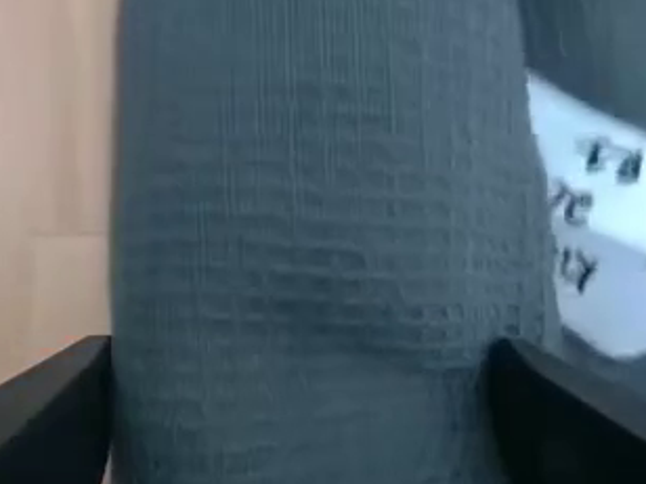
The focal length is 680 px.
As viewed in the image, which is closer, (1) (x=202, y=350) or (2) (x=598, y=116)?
(1) (x=202, y=350)

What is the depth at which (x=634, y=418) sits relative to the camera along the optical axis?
0.265 feet

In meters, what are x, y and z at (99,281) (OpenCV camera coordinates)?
(-0.044, 0.008, 0.130)

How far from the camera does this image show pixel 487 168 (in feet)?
0.370

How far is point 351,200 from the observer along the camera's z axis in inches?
4.07

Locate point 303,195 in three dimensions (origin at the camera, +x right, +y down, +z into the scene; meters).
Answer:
(-0.003, -0.007, 0.103)

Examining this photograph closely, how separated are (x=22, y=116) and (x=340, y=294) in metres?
0.081

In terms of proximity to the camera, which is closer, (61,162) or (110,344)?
(110,344)

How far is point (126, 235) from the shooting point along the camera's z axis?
0.344ft

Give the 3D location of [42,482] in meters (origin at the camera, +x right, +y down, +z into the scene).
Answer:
(-0.031, 0.027, 0.071)

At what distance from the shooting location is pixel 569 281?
13.2cm

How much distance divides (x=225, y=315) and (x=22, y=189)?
0.062 meters

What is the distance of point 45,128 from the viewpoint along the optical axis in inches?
5.30

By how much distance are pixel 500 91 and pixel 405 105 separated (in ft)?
0.065

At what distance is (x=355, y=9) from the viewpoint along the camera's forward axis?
0.111m

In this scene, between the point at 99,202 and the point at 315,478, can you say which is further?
the point at 99,202

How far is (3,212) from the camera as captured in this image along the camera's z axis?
131 mm

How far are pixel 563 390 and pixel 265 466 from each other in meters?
0.040

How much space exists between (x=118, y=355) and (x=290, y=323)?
2.6cm

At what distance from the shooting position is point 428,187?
107mm
